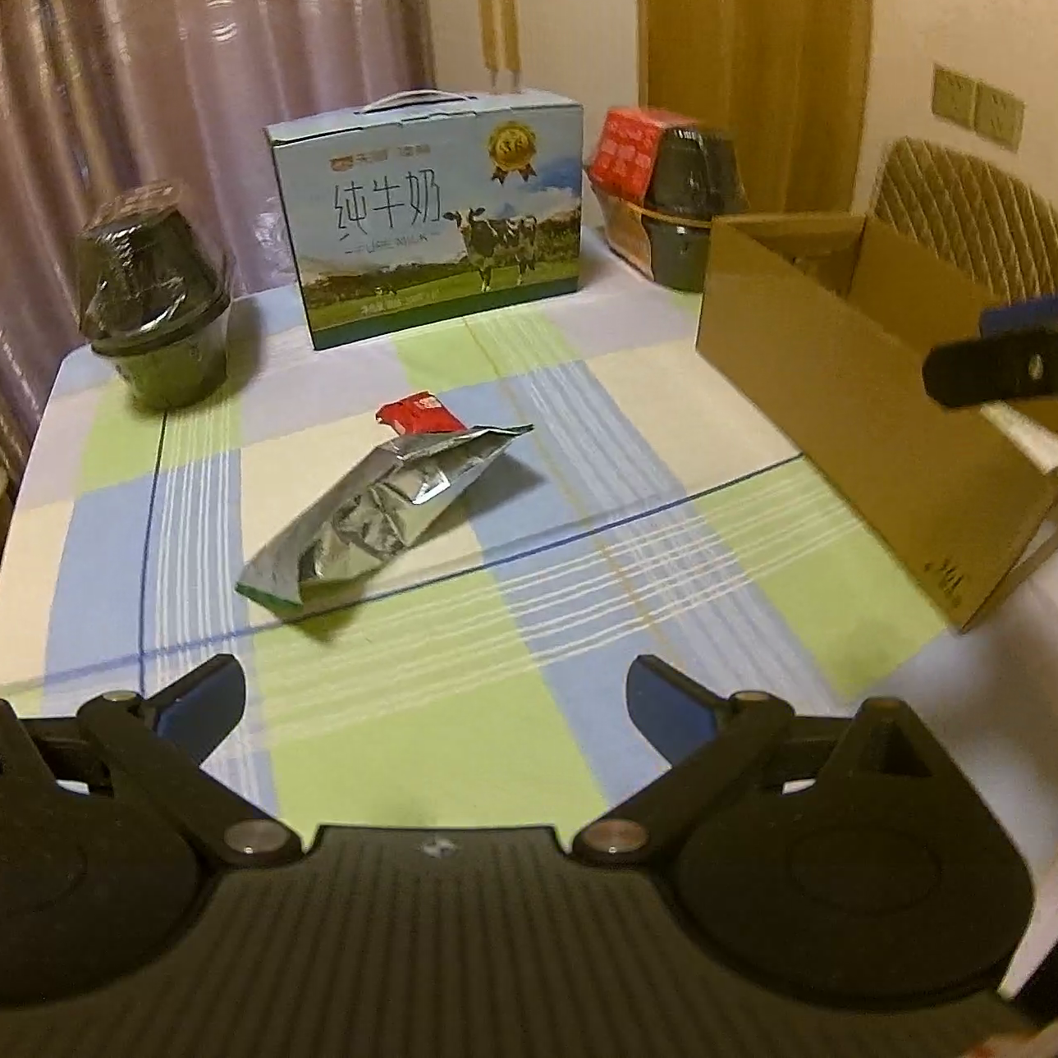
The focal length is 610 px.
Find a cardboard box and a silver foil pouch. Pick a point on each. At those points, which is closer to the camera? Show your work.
Cardboard box: at (424, 211), depth: about 48.5 cm
Silver foil pouch: at (388, 500), depth: about 35.5 cm
Comparison: 35.5 < 48.5
Closer to the camera: silver foil pouch
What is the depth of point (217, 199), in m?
1.15
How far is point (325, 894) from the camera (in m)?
0.05
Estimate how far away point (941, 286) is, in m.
0.40
